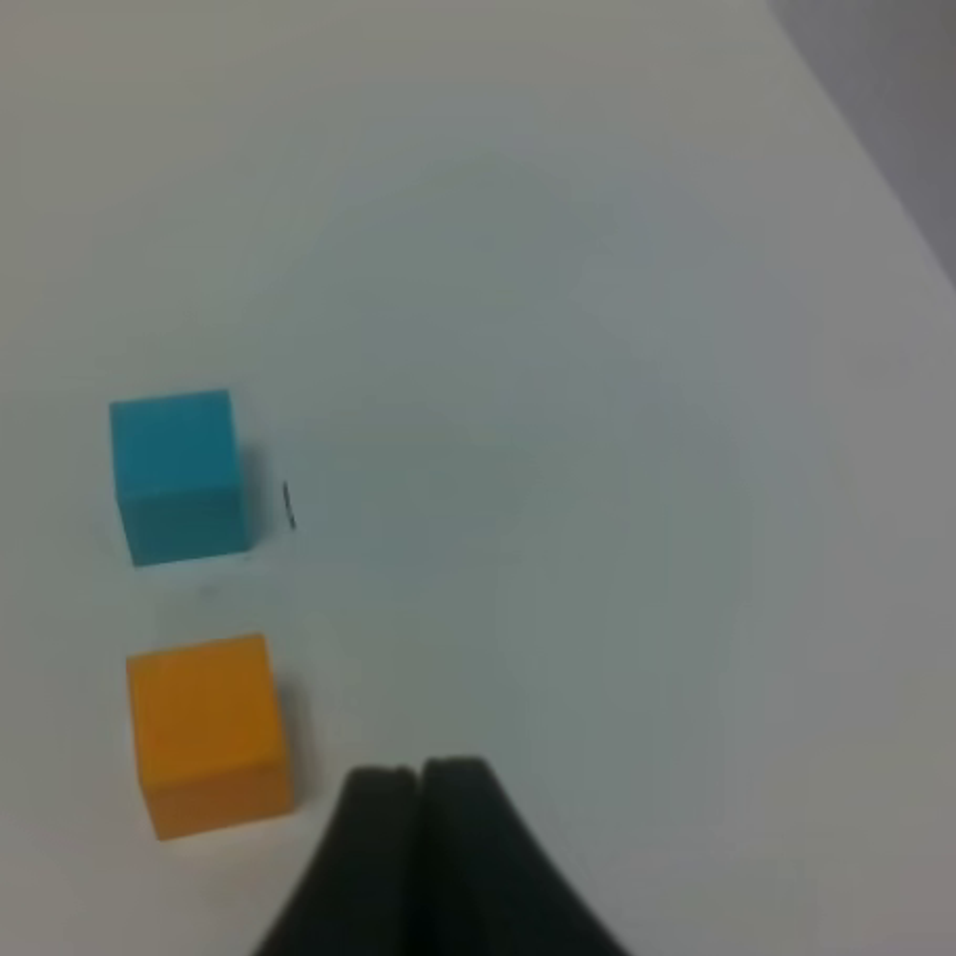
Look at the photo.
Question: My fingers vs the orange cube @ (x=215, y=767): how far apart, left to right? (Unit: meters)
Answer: 0.042 meters to the left

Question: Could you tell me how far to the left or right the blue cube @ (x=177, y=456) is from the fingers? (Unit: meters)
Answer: 0.062 meters to the left

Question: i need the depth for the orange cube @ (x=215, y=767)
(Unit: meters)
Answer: 0.344 meters

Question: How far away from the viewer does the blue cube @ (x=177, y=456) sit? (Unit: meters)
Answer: 0.407 meters

